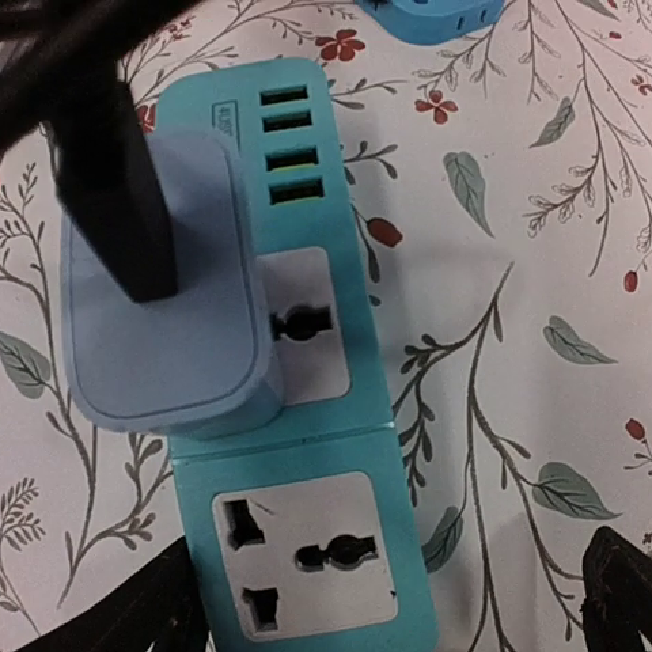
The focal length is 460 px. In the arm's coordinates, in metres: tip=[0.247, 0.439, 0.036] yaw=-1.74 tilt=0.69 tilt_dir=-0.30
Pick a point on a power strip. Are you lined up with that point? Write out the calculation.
Power strip: at (300, 533)
Spot straight below the gripper: (394, 562)
Gap right in the picture ≈ -0.020 m
Gap up in the picture ≈ 0.009 m
Picture right, in the arm's axes = (cos(yaw), sin(yaw)) = (cos(-1.74), sin(-1.74)) = (-0.168, -0.986)
Picture up, in the arm's axes = (-sin(yaw), cos(yaw)) = (0.986, -0.168)
Move = gap right × picture right + gap up × picture up = -0.020 × (-0.168, -0.986) + 0.009 × (0.986, -0.168) = (0.012, 0.018) m
New position = tip + move = (0.247, 0.439) + (0.012, 0.018) = (0.259, 0.457) m
Distance to move = √(0.012² + 0.018²) = 0.022 m
Lined up (within 0.02 m)? 0.022 ≥ 0.02, so no
